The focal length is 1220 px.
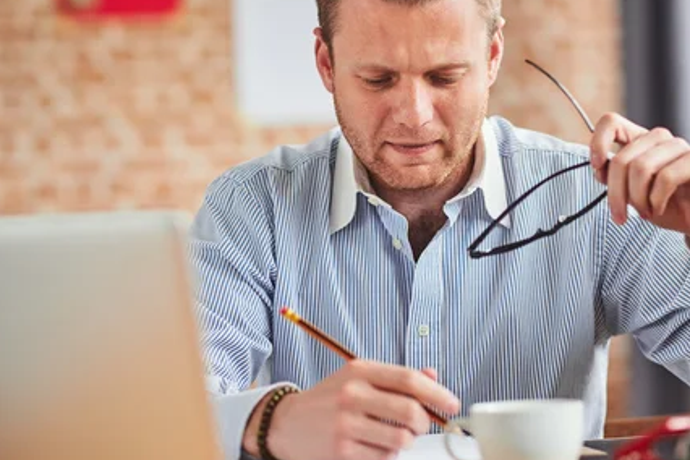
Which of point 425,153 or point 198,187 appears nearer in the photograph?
point 425,153

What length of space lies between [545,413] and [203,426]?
0.36 m

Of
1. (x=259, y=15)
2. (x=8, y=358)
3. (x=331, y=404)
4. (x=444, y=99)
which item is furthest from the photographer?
(x=259, y=15)

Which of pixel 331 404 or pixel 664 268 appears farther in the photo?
pixel 664 268

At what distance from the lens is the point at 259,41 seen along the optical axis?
13.9ft

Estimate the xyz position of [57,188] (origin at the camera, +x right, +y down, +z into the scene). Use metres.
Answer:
(-1.00, -0.14, 4.28)

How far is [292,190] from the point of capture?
1.88 meters

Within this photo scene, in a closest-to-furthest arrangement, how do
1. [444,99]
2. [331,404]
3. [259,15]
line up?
[331,404], [444,99], [259,15]

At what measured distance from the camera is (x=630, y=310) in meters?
1.80

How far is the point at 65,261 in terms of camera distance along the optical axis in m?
0.81

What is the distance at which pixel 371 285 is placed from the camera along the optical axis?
182cm

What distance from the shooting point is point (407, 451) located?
1.32 meters

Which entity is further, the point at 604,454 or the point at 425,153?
the point at 425,153

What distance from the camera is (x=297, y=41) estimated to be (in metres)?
4.23

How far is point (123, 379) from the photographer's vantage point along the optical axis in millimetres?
818

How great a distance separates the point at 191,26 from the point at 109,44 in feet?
0.96

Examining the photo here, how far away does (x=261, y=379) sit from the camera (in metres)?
1.92

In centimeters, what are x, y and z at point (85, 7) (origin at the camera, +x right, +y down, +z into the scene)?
(-90, -78, 428)

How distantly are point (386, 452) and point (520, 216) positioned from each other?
696 millimetres

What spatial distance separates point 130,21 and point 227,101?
1.44 feet

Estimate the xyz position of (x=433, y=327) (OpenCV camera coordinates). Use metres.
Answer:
(0.13, 0.14, 1.77)

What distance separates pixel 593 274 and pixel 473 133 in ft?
0.91

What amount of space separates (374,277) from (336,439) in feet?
2.01
